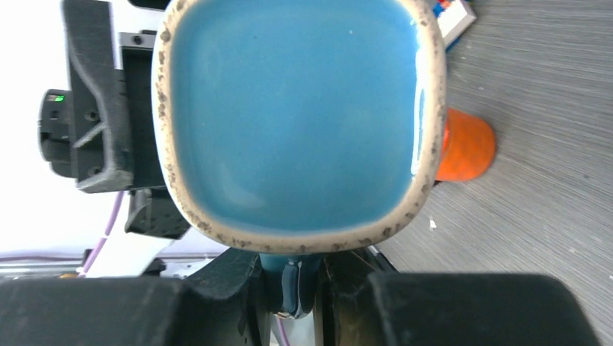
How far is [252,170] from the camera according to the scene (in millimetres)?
81

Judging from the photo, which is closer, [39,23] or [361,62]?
[361,62]

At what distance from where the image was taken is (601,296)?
33 millimetres

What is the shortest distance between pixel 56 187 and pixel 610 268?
0.835 meters

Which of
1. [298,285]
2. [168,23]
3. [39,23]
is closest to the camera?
[168,23]

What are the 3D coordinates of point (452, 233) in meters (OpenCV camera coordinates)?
(0.192, 0.080, 0.433)

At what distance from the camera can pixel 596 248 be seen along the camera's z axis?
0.979 ft

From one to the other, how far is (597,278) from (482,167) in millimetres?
149

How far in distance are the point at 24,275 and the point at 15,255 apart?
0.046m

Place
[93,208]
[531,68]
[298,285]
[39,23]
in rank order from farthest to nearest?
[93,208]
[39,23]
[531,68]
[298,285]

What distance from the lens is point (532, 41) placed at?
14.48 inches

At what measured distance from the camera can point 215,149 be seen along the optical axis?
0.263 ft

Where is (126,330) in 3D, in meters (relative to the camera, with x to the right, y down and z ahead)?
(-0.020, 0.017, 0.034)

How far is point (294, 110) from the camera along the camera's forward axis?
0.080m

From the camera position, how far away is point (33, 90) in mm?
544

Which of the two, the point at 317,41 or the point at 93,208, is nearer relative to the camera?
the point at 317,41

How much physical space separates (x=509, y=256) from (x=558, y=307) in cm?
39.7

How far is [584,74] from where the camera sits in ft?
1.054

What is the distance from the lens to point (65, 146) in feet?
0.786

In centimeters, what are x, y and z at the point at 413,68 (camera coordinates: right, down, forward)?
(2.5, -2.5, 7.9)

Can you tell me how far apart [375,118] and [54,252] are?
0.851 metres

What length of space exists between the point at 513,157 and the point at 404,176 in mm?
359

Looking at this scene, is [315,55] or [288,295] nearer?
[315,55]
